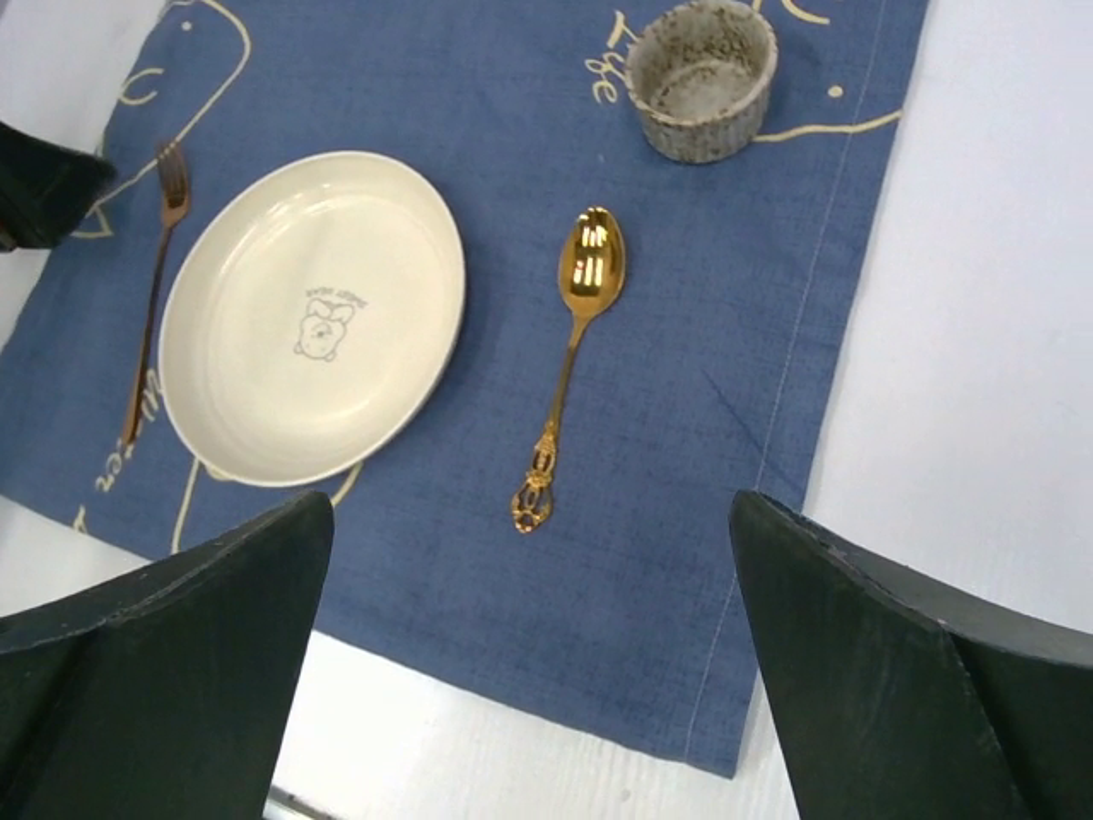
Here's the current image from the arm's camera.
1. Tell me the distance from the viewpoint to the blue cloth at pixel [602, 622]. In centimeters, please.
30.0
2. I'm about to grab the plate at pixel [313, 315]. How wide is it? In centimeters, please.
20.0
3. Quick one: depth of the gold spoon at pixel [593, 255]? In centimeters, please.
33.2
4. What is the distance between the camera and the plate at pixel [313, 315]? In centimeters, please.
39.4
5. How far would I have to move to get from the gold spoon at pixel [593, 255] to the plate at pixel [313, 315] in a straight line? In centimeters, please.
17.4
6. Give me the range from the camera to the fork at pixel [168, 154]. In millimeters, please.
476
